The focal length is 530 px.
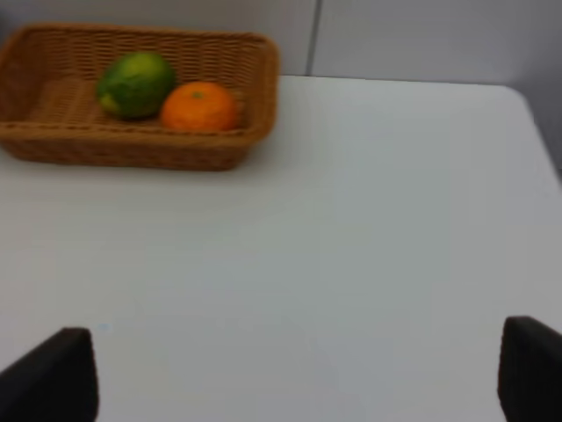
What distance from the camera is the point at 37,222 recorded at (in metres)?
0.492

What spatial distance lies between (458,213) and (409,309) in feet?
0.451

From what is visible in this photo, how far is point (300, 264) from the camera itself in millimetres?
475

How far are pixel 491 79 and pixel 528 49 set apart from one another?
55 mm

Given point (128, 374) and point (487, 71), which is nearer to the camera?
point (128, 374)

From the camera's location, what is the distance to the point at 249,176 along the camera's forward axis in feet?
1.820

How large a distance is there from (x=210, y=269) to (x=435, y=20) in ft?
1.351

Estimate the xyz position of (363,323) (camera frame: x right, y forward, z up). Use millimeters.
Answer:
(69, 435, -90)

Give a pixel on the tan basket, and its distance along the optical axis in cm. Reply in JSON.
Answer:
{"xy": [133, 154], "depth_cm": 52.0}

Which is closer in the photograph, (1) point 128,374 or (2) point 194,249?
(1) point 128,374

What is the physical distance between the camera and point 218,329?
16.70 inches

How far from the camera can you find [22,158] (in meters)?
0.535

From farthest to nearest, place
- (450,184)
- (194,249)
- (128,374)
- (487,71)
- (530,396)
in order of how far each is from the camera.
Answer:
(487,71) → (450,184) → (194,249) → (128,374) → (530,396)

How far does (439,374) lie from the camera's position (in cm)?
40.8

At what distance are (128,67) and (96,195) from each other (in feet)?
0.448

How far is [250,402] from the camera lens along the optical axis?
1.261 ft

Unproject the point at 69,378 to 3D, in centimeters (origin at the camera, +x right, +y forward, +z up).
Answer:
(-4.2, 10.6, -3.3)

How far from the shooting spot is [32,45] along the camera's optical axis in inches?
24.03
